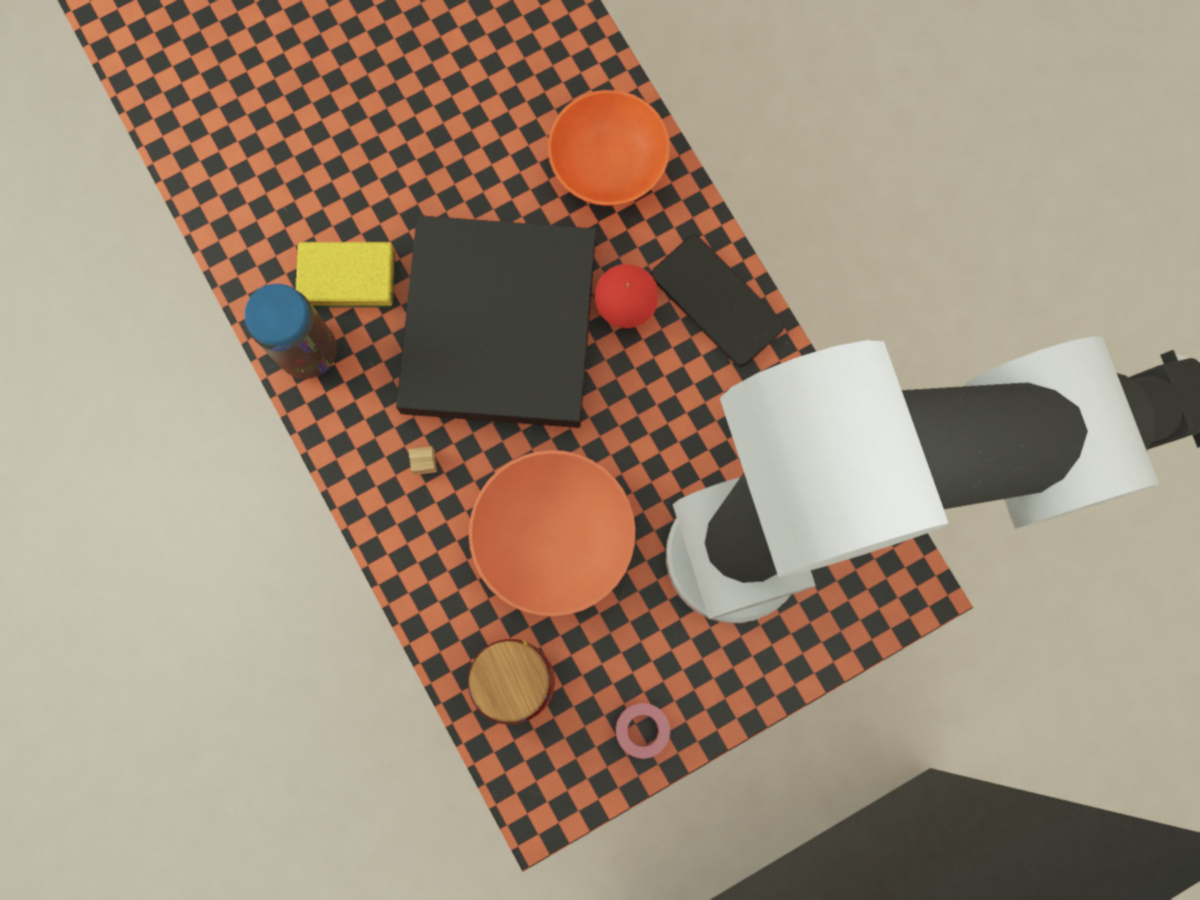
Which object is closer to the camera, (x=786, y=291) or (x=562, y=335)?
(x=562, y=335)

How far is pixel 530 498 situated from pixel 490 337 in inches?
6.90

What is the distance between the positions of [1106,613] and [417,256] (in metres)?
1.31

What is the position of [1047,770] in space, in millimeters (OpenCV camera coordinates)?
(702, 503, 2057)

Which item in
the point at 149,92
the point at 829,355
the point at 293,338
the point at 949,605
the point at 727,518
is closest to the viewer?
the point at 829,355

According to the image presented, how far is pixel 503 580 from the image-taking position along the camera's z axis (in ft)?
4.44

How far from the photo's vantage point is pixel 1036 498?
95.5 cm

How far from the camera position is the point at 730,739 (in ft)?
4.42

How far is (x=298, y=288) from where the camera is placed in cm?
140.5

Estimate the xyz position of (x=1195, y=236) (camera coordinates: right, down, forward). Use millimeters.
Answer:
(1006, -361, 2214)

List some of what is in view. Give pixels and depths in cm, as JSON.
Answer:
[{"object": "phone", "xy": [717, 300], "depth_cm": 142.3}, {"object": "cube", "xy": [422, 460], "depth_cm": 137.5}]

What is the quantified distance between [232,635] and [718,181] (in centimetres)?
109.8

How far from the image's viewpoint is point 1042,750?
81.18 inches

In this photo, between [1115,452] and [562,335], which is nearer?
[1115,452]

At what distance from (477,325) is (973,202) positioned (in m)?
1.17

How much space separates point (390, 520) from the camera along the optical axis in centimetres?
138.8

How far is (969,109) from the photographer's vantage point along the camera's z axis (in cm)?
225.4

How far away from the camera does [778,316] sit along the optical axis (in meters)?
1.42
